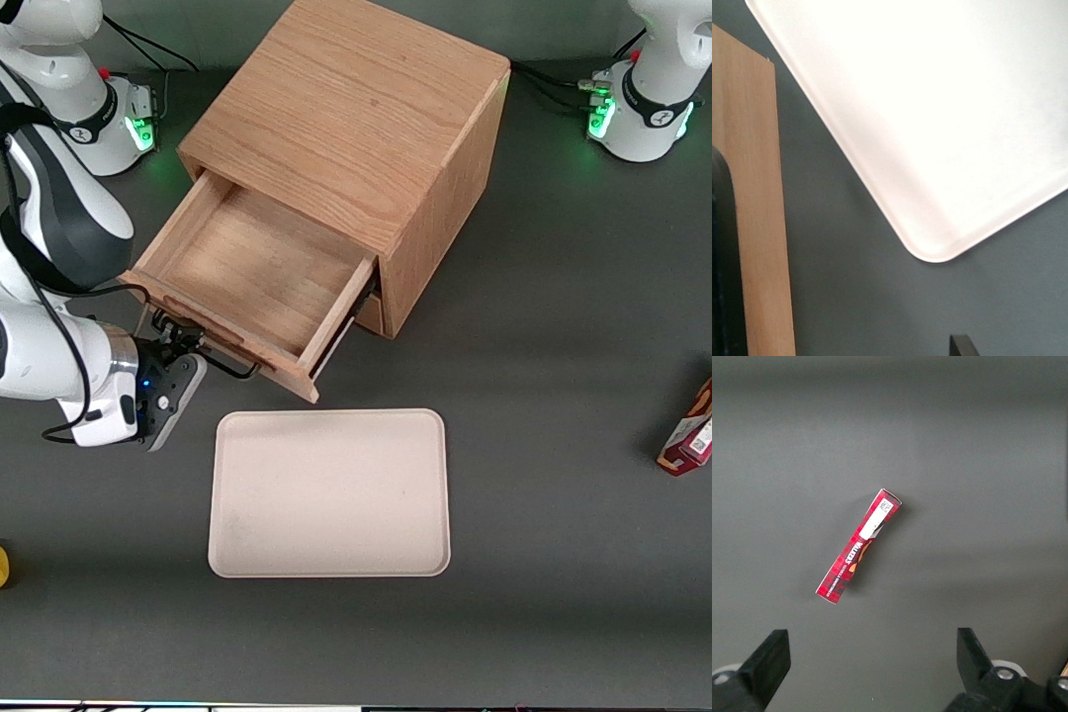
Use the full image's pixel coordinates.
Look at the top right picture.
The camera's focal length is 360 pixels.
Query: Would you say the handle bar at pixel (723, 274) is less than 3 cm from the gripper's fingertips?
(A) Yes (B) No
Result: (B)
